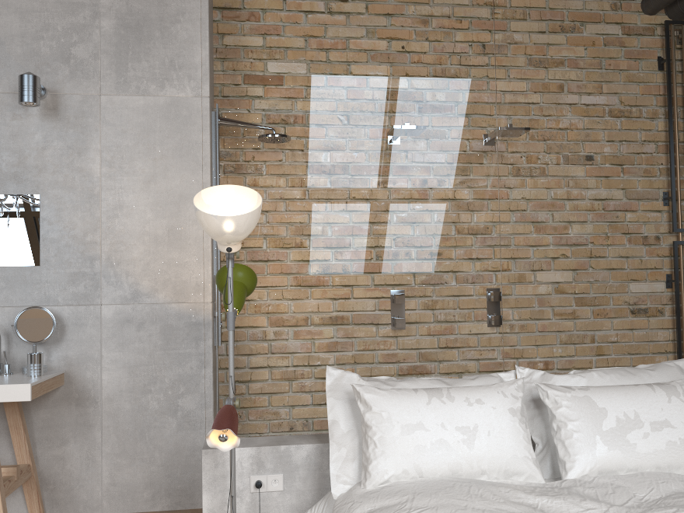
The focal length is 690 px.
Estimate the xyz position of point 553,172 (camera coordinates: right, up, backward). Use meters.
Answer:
(1.04, 0.41, -3.38)

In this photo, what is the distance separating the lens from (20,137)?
3680mm

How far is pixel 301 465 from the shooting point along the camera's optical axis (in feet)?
9.67

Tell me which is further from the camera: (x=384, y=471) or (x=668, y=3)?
(x=668, y=3)

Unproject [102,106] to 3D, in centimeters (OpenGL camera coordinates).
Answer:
(-129, 81, -374)

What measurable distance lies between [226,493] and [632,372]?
1862 millimetres

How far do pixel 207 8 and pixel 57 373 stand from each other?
1.94m

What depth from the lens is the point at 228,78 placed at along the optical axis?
10.5 ft

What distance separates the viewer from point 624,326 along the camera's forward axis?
3386 millimetres

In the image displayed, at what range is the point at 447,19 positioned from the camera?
335cm

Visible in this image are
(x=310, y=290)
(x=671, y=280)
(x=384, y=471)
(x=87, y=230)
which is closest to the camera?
(x=384, y=471)

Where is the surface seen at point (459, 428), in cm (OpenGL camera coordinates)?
(45, -66, -264)

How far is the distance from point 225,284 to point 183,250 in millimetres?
1160

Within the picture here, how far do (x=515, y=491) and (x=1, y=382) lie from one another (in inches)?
89.9

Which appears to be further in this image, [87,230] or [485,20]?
[87,230]

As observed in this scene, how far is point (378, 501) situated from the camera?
2.43 meters

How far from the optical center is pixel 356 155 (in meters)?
3.26

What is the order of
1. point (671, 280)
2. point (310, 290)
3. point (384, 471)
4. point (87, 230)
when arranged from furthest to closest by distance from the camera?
1. point (87, 230)
2. point (671, 280)
3. point (310, 290)
4. point (384, 471)

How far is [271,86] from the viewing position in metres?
3.23

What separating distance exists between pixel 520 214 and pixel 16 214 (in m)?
2.59

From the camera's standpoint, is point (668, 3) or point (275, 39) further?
point (668, 3)

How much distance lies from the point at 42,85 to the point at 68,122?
0.22 meters

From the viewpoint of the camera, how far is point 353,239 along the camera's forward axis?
10.6 feet
